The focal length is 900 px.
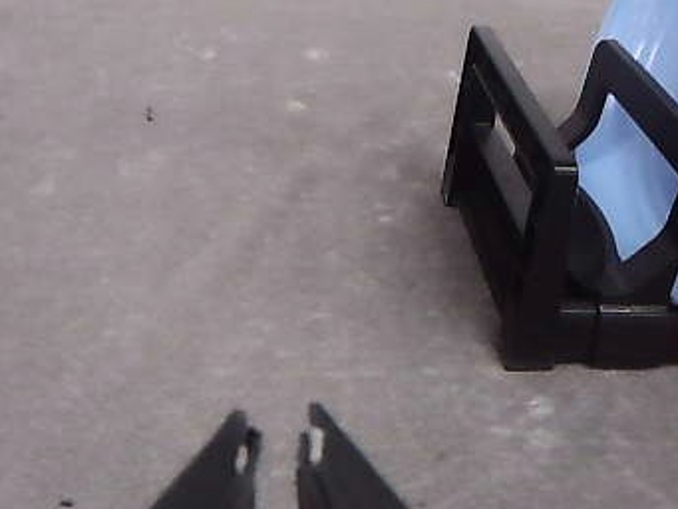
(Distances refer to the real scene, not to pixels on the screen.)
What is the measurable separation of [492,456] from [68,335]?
5.80 inches

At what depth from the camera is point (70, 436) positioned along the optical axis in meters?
0.273

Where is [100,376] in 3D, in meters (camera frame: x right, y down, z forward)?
(-0.079, 0.040, 0.295)

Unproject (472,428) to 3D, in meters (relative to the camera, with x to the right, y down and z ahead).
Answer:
(0.042, 0.055, 0.292)

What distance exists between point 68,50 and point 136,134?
116mm

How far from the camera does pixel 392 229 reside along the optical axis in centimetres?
38.4

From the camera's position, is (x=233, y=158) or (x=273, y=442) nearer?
(x=273, y=442)

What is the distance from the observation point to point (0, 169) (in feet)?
1.313

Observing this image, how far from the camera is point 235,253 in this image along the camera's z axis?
14.19 inches

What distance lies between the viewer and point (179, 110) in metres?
0.465

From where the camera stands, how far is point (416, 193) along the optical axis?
1.346 feet

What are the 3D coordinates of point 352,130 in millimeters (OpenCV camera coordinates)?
(7, -63, 458)

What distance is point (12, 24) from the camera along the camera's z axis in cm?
54.7

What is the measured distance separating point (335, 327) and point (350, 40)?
0.926 feet

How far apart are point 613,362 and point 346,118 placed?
205 millimetres

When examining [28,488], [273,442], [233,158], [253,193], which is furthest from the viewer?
[233,158]

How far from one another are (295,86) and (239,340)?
8.71 inches

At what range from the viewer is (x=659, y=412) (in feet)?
1.003

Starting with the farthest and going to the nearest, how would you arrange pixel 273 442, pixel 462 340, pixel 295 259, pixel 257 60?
pixel 257 60 > pixel 295 259 > pixel 462 340 > pixel 273 442

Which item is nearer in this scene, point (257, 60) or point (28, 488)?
point (28, 488)

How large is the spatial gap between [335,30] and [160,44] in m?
0.114

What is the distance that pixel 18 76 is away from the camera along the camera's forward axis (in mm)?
485
